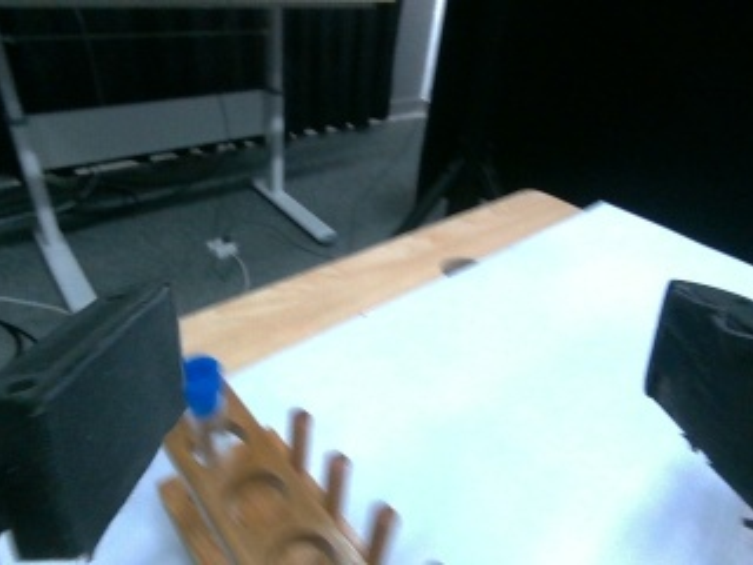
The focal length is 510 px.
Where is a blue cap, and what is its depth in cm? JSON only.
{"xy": [203, 370], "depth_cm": 18.3}
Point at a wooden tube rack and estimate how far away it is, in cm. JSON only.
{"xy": [255, 514], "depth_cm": 18.0}
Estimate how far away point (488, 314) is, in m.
0.430
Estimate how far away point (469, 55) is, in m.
1.392
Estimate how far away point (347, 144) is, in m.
2.467
